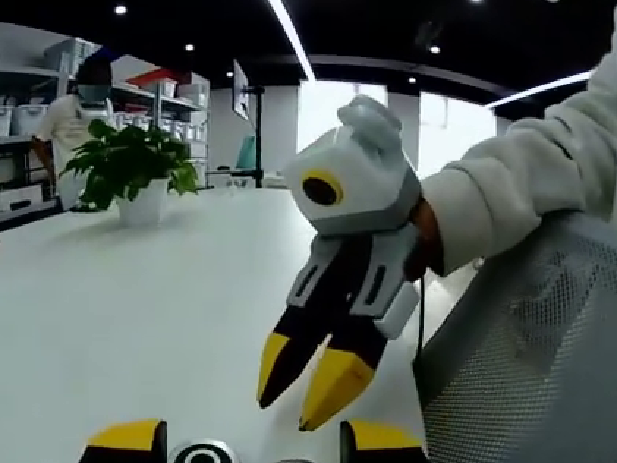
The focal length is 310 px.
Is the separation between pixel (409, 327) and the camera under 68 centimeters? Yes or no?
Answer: Yes
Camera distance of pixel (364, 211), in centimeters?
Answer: 18.6 centimeters
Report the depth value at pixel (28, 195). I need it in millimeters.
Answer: 1650 millimeters
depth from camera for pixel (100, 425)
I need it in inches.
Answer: 5.7 inches
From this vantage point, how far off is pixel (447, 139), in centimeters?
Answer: 506.8 centimeters
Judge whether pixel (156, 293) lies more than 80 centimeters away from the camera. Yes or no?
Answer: No
